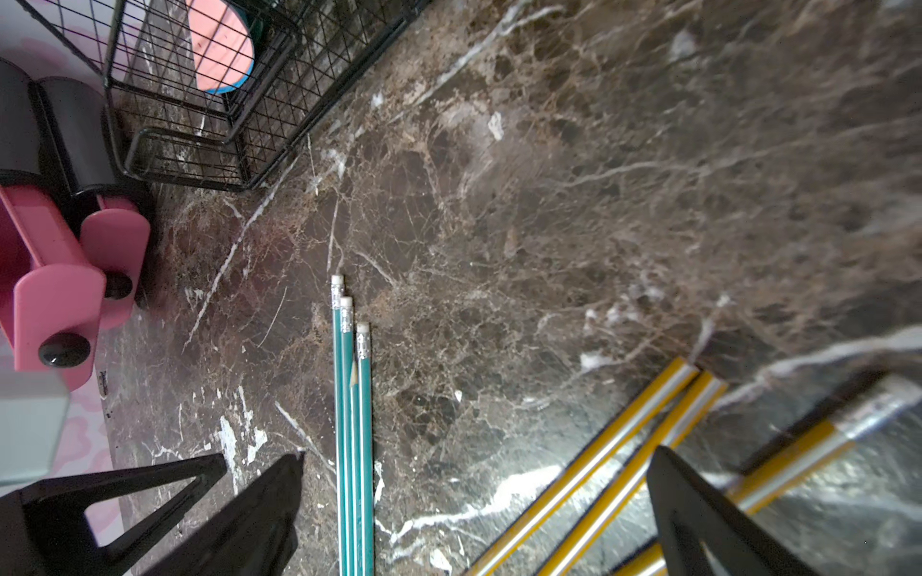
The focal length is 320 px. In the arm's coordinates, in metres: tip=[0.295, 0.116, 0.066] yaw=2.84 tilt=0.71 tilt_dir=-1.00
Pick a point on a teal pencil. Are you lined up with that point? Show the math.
Teal pencil: at (363, 330)
Where the gripper would land, going straight down: (539, 411)
Gap right in the picture ~ -0.104 m
Gap up in the picture ~ 0.024 m
Picture right, in the arm's axes = (cos(yaw), sin(yaw)) = (cos(2.84), sin(2.84)) = (-0.955, 0.297)
Picture up, in the arm's axes = (-sin(yaw), cos(yaw)) = (-0.297, -0.955)
Move = gap right * picture right + gap up * picture up = -0.104 * (-0.955, 0.297) + 0.024 * (-0.297, -0.955) = (0.092, -0.054) m
Goal = tip + move = (0.295, 0.116) + (0.092, -0.054) = (0.387, 0.062) m
Length of the move = sqrt(0.092**2 + (-0.054)**2) = 0.107 m
Lined up (within 0.02 m)? 0.107 >= 0.02, so no
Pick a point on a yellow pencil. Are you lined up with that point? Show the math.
Yellow pencil: at (680, 373)
Where the gripper would land, going straight down: (539, 411)
Gap right in the picture ~ 0.050 m
Gap up in the picture ~ 0.024 m
Picture right, in the arm's axes = (cos(yaw), sin(yaw)) = (cos(2.84), sin(2.84)) = (-0.955, 0.297)
Picture up, in the arm's axes = (-sin(yaw), cos(yaw)) = (-0.297, -0.955)
Move = gap right * picture right + gap up * picture up = 0.050 * (-0.955, 0.297) + 0.024 * (-0.297, -0.955) = (-0.055, -0.008) m
Goal = tip + move = (0.295, 0.116) + (-0.055, -0.008) = (0.240, 0.108) m
Length of the move = sqrt((-0.055)**2 + (-0.008)**2) = 0.056 m
Lined up (within 0.02 m)? 0.056 >= 0.02, so no
